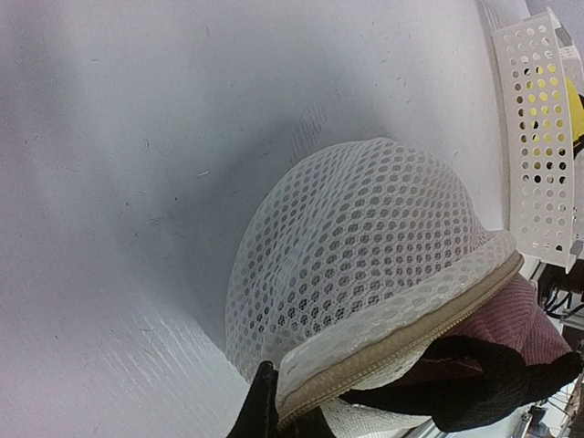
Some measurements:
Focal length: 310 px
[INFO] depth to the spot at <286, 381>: 6.5 cm
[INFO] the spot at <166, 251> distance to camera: 13.8 cm
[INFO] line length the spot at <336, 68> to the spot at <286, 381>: 16.8 cm
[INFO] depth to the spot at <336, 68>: 17.2 cm
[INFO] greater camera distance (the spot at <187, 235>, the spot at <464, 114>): The spot at <464, 114>
